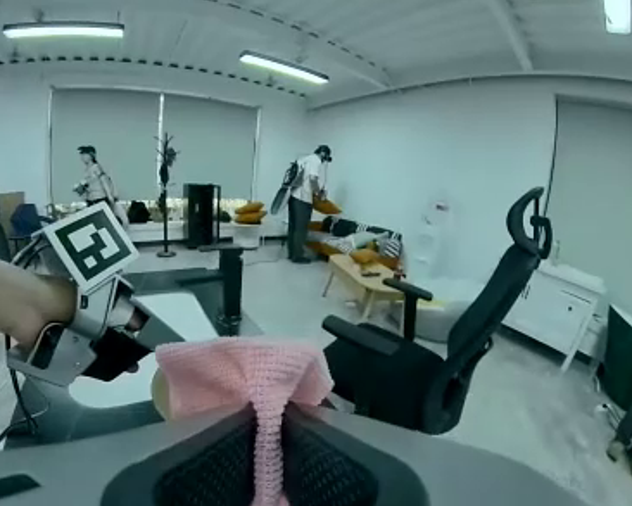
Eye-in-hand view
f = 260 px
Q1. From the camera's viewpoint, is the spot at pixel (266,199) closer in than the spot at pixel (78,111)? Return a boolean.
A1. false

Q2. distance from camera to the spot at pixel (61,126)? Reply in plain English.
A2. The camera is separated from the spot at pixel (61,126) by 256 centimetres.

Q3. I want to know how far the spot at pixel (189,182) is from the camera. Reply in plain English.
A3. The range from the camera to the spot at pixel (189,182) is 401 centimetres.

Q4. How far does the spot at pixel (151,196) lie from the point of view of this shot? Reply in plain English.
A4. The camera sees the spot at pixel (151,196) at a depth of 370 centimetres.

